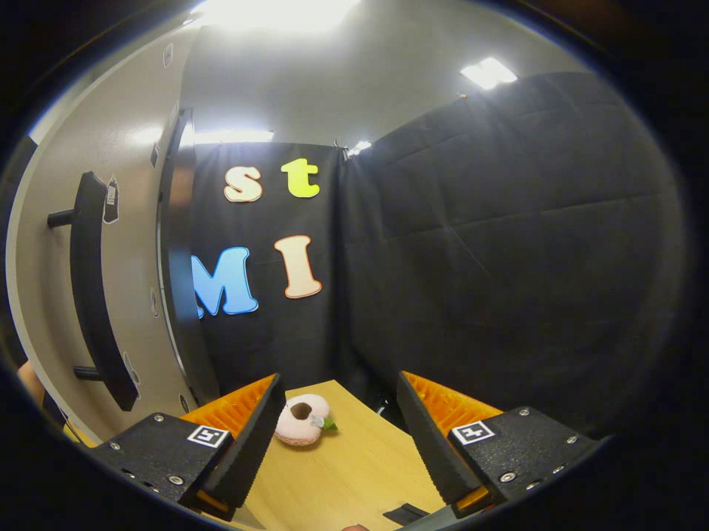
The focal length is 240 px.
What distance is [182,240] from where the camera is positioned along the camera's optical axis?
0.411 meters

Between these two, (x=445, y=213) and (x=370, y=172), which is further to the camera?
(x=370, y=172)

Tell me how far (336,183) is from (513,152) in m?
0.808

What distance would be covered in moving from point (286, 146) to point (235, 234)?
589mm

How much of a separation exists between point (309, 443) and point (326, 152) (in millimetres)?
1355

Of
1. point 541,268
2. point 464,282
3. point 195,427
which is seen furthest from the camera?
point 464,282

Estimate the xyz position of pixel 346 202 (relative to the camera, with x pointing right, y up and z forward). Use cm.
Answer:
(-3.2, 32.2, 102.8)

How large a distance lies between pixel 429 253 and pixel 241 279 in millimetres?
677

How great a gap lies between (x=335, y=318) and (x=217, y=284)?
487 millimetres

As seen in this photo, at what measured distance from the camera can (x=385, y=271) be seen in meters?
0.877

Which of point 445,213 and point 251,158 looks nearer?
point 445,213

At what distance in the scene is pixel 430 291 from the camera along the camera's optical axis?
0.730 m

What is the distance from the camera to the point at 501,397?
50.0cm

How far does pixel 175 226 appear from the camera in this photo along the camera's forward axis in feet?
1.123

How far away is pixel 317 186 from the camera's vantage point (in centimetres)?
103.3

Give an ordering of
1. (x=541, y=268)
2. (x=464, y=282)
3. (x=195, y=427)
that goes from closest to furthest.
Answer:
(x=195, y=427) → (x=541, y=268) → (x=464, y=282)

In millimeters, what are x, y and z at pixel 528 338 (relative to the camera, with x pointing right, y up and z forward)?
(470, -216, 477)

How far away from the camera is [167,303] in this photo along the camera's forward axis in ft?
0.934

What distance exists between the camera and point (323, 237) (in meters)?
0.983

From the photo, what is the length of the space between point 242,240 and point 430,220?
69.3 centimetres

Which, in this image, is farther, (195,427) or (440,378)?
(440,378)

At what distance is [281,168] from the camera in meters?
0.977

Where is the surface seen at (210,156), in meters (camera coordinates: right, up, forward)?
(-0.644, 0.575, 0.826)
